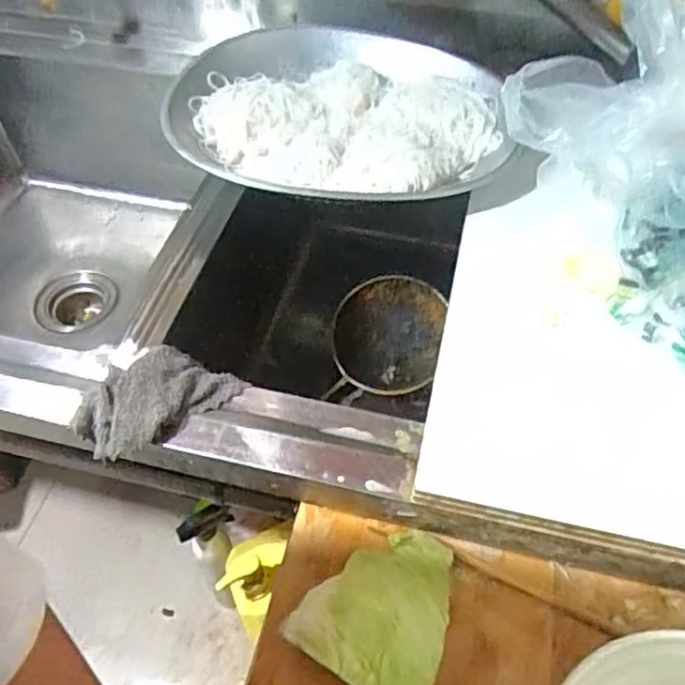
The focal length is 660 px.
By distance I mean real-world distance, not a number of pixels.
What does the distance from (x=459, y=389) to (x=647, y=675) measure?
320 millimetres

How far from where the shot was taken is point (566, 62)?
1.644 ft

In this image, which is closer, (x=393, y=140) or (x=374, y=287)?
(x=393, y=140)

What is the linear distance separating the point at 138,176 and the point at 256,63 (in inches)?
14.41

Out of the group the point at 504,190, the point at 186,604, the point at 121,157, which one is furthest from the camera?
the point at 186,604

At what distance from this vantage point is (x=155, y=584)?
1.23 m

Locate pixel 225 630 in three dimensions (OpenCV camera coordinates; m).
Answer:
(-0.207, 0.509, 1.182)

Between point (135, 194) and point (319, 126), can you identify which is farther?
point (135, 194)

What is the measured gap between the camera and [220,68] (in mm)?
764

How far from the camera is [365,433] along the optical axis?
527mm

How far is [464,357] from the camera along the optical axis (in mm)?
674

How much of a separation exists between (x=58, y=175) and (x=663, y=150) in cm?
93.4

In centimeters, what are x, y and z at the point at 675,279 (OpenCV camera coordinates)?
(25.9, -4.9, 51.0)

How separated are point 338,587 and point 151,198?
0.75m

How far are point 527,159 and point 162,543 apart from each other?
100.0 centimetres

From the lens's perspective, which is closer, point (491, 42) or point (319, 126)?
point (319, 126)

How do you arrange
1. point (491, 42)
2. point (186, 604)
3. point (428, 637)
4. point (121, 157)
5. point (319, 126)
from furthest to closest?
point (186, 604)
point (121, 157)
point (491, 42)
point (319, 126)
point (428, 637)

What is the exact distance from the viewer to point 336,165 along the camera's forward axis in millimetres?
674

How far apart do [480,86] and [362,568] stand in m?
0.52

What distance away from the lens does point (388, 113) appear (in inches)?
27.90

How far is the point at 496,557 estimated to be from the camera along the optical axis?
1.686ft

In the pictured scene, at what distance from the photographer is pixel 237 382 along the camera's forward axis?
21.70 inches

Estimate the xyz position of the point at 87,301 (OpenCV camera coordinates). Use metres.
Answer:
(-0.371, -0.060, 0.960)
